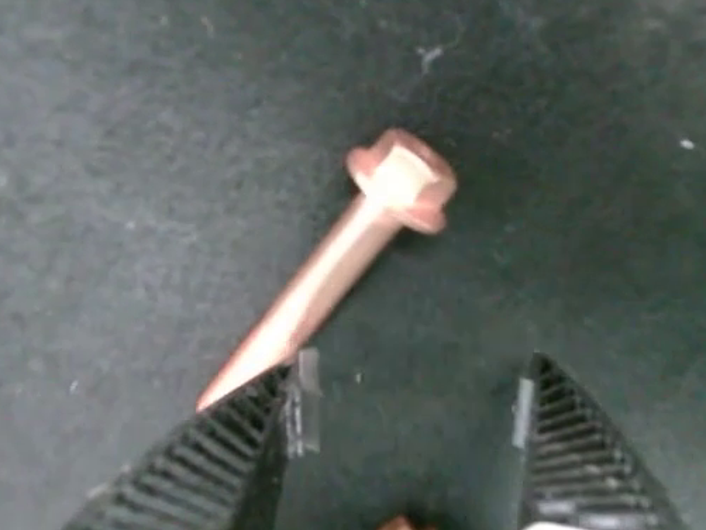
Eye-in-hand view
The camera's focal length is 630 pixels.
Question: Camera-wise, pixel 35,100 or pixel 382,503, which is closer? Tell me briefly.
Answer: Of the two, pixel 35,100 and pixel 382,503, the one nearest the camera is pixel 35,100.

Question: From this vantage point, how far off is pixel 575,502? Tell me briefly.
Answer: The camera sees pixel 575,502 at a depth of 8 cm.

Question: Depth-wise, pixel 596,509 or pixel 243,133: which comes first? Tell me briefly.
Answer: Comparing pixel 596,509 with pixel 243,133, the nearer to the camera is pixel 596,509.

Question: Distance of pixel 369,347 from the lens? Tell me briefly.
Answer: Pixel 369,347 is at a depth of 15 cm.

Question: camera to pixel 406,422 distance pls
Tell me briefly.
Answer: From the lens, pixel 406,422 is about 15 cm away.

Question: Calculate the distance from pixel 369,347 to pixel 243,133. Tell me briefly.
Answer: Taking depth into account, pixel 369,347 and pixel 243,133 are 6 cm apart.

